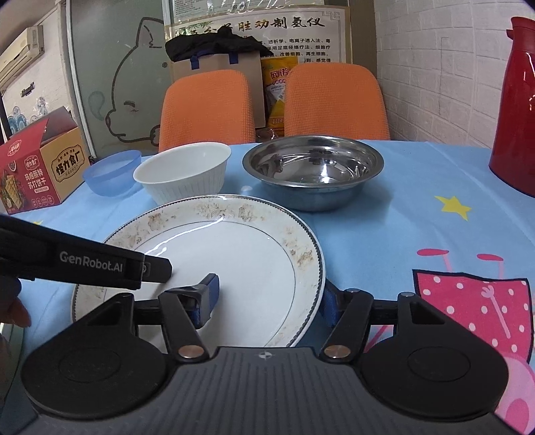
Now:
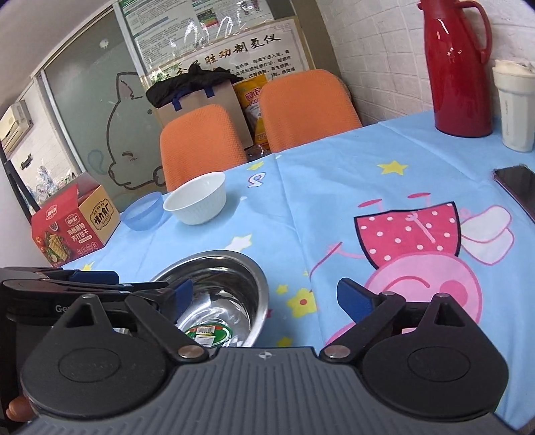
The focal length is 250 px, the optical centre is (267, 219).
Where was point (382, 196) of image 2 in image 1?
[447, 246]
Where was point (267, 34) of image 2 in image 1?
[312, 16]
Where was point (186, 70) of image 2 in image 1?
[215, 31]
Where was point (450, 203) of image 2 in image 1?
[524, 281]
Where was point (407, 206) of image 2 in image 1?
[480, 272]
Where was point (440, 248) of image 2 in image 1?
[514, 348]
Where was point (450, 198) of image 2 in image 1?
[523, 274]
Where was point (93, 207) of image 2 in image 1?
[59, 152]
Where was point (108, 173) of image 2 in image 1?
[105, 120]
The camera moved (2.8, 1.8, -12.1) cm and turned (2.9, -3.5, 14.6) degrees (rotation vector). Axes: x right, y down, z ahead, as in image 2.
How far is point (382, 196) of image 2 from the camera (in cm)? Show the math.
Match in image 1: (447, 246)
Lens distortion: too large to triangulate
Estimated depth ≈ 28.6 cm
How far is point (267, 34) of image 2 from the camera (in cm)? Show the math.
Match in image 1: (312, 16)
Lens distortion: too large to triangulate
Estimated depth ≈ 106.5 cm
